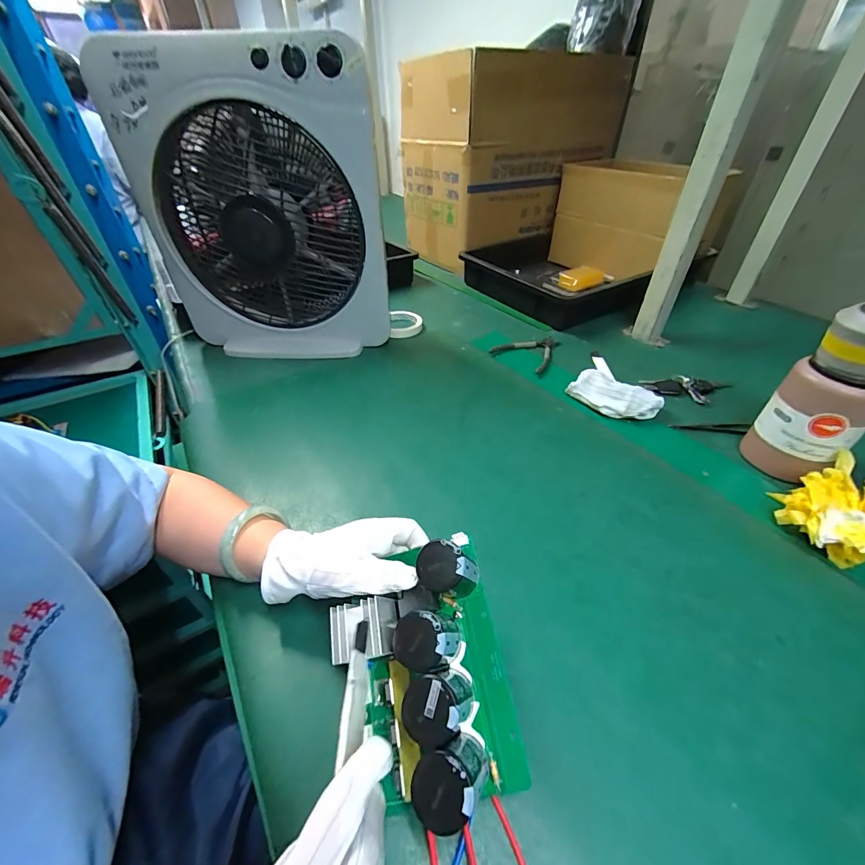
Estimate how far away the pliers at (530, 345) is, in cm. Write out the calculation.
Edge pixels: (490, 348), (545, 373)
Real span across the view ≈ 11.4 cm
Span in pixels = √((545 − 490)² + (373 − 348)²) = 60 px
Focal length ≈ 380 px
Depth = focal length × real span ÷ span in pixels = 380 × 11.4 ÷ 60 = 72.2 cm
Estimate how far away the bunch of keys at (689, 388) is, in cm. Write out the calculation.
Edge pixels: (638, 383), (729, 387)
Real span across the view ≈ 14.8 cm
Span in pixels = √((729 − 638)² + (387 − 383)²) = 91 px
Depth = focal length × real span ÷ span in pixels = 380 × 14.8 ÷ 91 = 61.8 cm
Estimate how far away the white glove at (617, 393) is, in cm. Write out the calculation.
Edge pixels: (581, 371), (653, 418)
Real span across the view ≈ 13.2 cm
Span in pixels = √((653 − 581)² + (418 − 371)²) = 86 px
Depth = focal length × real span ÷ span in pixels = 380 × 13.2 ÷ 86 = 58.3 cm
